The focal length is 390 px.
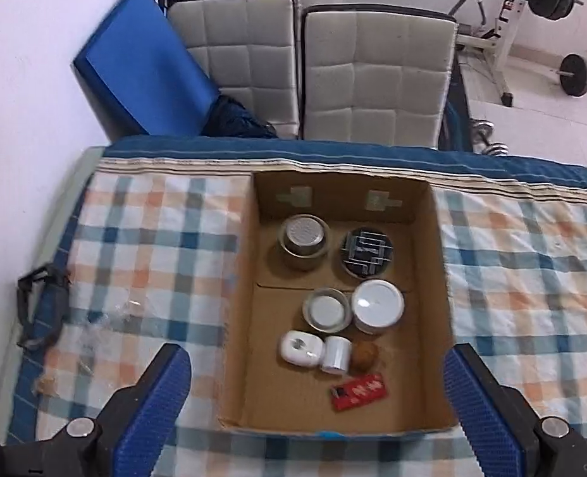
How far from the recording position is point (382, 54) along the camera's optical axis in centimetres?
91.1

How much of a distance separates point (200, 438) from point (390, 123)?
0.95 m

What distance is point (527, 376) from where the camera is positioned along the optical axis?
47.9cm

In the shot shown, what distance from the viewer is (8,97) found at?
513 mm

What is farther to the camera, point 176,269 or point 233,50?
point 233,50

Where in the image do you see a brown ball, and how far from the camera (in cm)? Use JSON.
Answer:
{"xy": [364, 355], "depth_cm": 48.3}

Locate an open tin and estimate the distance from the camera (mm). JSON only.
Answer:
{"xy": [327, 308], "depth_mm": 529}

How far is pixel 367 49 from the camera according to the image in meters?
0.90

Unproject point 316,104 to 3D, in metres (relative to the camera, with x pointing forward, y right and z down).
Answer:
(1.037, 0.062, -0.372)

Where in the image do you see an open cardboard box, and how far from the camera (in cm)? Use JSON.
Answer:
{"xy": [235, 317], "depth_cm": 46.1}

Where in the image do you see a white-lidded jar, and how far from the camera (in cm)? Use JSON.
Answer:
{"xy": [375, 305], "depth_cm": 51.1}

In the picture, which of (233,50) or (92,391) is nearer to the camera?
(92,391)

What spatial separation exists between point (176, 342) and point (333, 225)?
11.90 inches

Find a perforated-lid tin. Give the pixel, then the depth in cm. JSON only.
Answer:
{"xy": [305, 238], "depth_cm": 54.2}

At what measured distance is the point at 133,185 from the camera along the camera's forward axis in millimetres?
674

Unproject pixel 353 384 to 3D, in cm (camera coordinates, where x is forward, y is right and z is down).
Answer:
(47.9, 7.7, 19.1)

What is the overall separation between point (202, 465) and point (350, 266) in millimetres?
347

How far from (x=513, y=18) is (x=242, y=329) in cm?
228.2

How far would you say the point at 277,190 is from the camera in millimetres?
580

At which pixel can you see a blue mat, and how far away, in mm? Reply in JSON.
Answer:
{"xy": [141, 63], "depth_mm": 831}

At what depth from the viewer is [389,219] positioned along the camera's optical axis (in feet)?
2.01

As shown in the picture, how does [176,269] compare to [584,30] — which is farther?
[584,30]

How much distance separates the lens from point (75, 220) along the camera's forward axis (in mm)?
642
